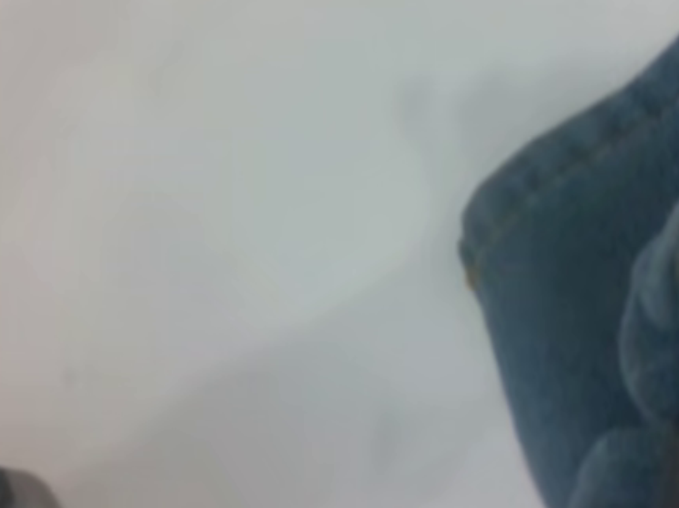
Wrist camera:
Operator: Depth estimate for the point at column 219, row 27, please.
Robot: 45.7 cm.
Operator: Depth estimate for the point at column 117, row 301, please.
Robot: 43.4 cm.
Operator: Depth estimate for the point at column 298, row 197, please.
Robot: 38.7 cm.
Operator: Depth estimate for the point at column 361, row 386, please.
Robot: 33.7 cm.
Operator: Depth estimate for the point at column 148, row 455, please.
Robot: 38.9 cm.
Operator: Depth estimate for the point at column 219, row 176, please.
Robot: 42.0 cm.
